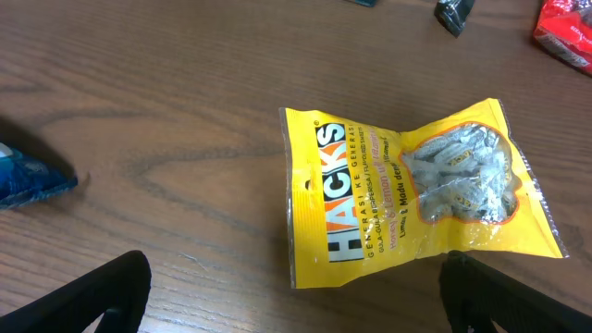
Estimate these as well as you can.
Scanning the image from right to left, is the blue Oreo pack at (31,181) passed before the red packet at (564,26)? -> no
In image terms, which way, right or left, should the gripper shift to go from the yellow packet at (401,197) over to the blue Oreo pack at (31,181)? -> left
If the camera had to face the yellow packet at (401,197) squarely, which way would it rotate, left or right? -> right
